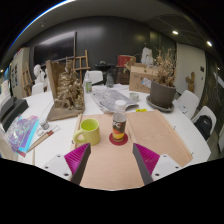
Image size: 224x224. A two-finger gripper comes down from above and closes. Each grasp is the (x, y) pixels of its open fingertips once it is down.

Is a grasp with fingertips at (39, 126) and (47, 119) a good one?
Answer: Yes

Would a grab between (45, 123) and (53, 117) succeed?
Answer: No

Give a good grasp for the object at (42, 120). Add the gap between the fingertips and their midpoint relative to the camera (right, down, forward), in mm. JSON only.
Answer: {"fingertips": [[39, 126], [48, 120]], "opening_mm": 80, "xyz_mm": [-422, 75, 407]}

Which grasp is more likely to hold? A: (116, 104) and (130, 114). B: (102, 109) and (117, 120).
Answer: A

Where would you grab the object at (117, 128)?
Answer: [[111, 110], [128, 111]]

